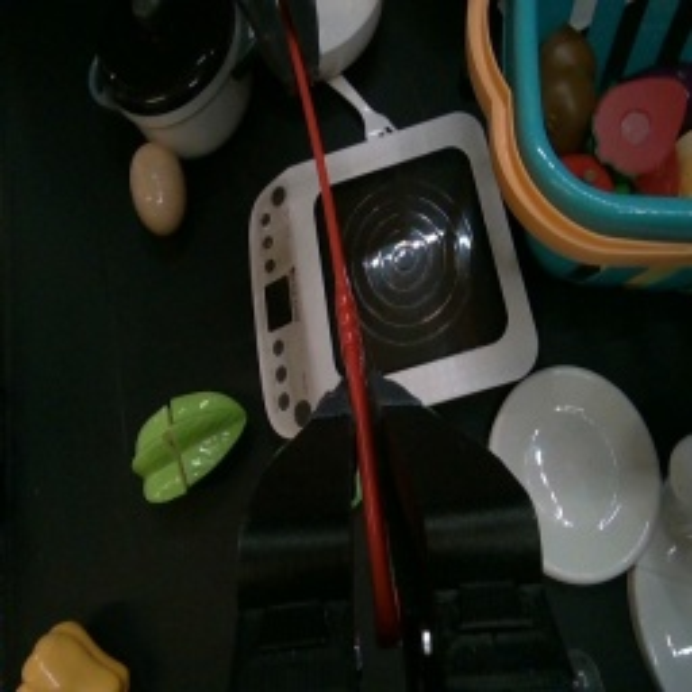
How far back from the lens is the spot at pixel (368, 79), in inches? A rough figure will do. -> Close to 14 in.
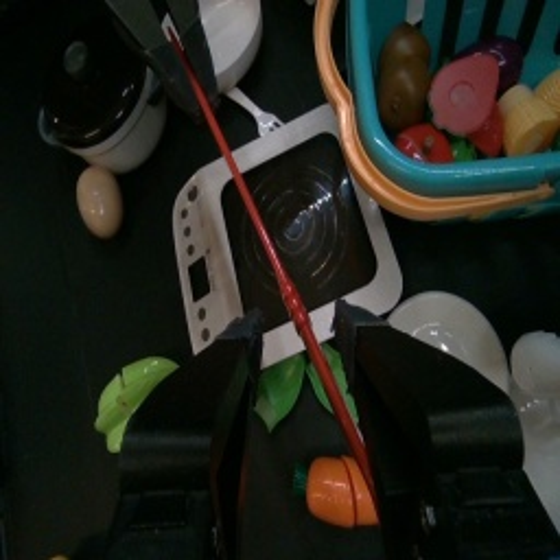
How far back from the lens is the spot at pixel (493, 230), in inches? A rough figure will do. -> Close to 11 in.
